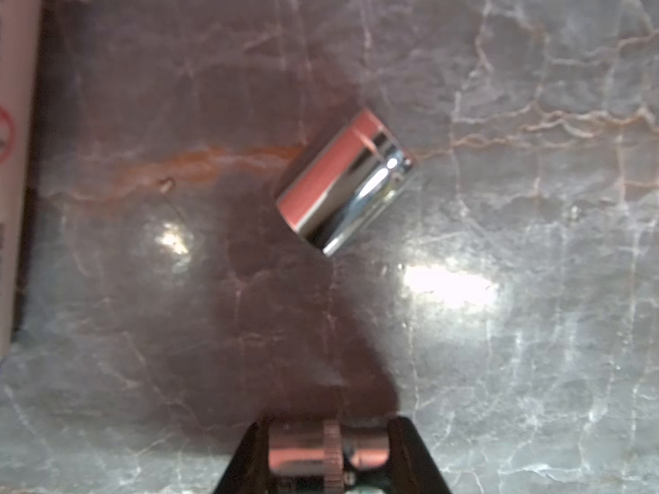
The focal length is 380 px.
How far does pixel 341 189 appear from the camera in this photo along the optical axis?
0.061 m

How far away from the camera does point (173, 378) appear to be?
9.0 centimetres

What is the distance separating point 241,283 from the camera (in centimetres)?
8.2

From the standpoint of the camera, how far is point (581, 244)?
0.084m

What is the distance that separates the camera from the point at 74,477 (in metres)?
0.101

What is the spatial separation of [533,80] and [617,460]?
0.108 metres

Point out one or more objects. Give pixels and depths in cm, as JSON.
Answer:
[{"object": "desk", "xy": [552, 356], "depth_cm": 9.6}, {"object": "small knurled socket", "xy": [302, 458], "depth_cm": 8.9}]

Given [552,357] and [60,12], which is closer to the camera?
[60,12]

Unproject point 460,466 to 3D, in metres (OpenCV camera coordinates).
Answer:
(0.037, 0.057, 0.110)

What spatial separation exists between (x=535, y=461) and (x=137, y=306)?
11.4 cm

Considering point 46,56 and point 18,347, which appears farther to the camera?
point 18,347

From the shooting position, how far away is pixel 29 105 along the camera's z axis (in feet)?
0.194

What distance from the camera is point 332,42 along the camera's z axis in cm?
6.5

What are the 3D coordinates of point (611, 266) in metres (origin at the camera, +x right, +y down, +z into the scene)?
(0.065, 0.004, 0.087)

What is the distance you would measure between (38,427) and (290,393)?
0.200 ft

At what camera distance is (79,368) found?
0.088 m

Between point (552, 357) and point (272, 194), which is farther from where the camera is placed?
point (552, 357)

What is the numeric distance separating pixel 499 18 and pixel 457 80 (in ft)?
0.038
